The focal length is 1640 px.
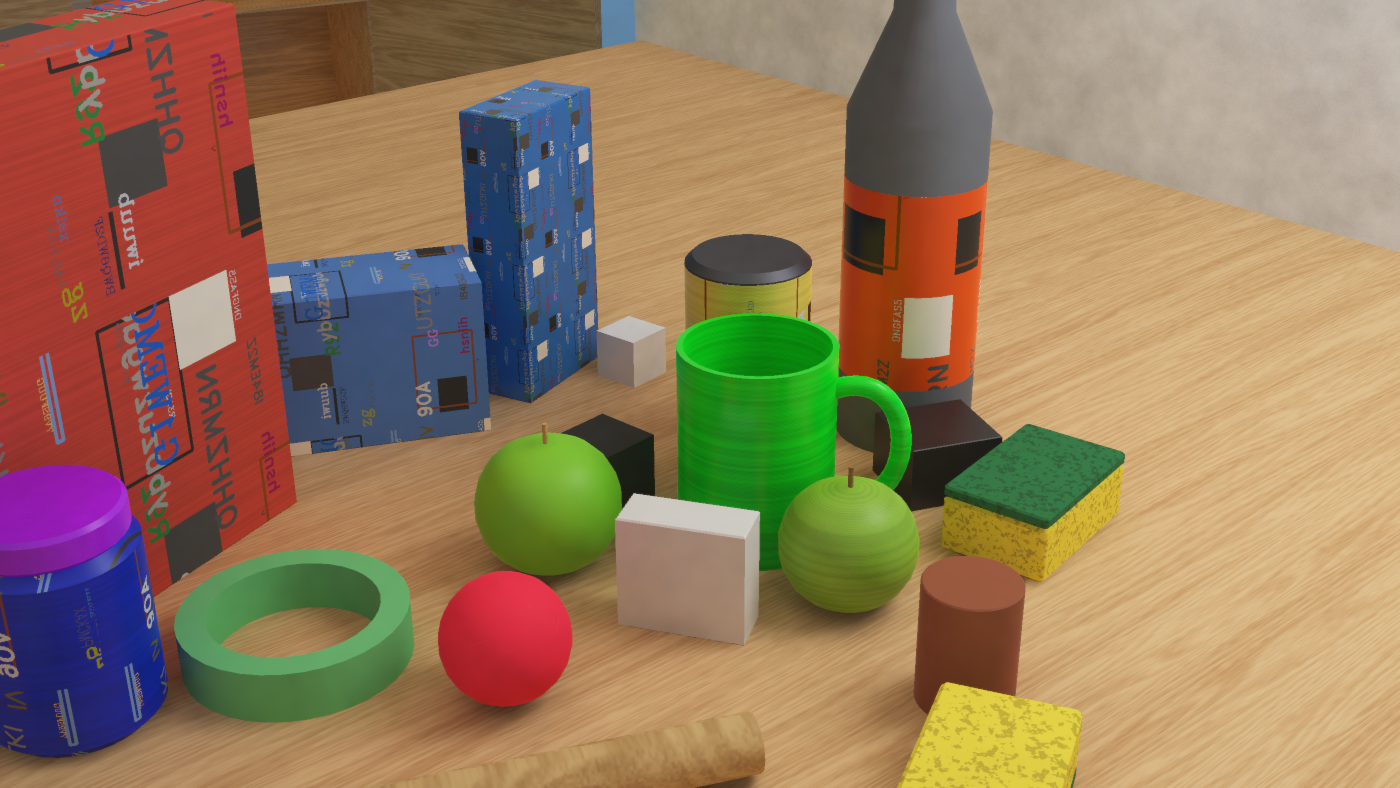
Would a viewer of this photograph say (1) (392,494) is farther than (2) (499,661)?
Yes

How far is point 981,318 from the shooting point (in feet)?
3.551

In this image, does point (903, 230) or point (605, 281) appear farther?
point (605, 281)

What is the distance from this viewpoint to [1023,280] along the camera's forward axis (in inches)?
45.01

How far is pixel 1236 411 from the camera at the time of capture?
955 mm

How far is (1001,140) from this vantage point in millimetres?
1445

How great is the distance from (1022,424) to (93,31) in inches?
20.97

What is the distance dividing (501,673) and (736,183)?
0.737 m

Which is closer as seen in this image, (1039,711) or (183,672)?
(1039,711)

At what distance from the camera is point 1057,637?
0.746 m

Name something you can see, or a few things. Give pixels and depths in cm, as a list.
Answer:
- box [380, 348]: 89.7 cm

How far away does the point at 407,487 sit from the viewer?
0.877 meters

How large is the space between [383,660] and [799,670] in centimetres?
18.1

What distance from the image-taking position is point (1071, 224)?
1247 millimetres

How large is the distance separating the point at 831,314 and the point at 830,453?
30.6cm

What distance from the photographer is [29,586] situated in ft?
2.072

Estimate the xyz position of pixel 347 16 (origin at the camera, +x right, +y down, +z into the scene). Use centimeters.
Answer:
(-50.6, -54.2, 236.2)

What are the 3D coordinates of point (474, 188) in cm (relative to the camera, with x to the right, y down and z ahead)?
(-12.7, -11.6, 92.6)
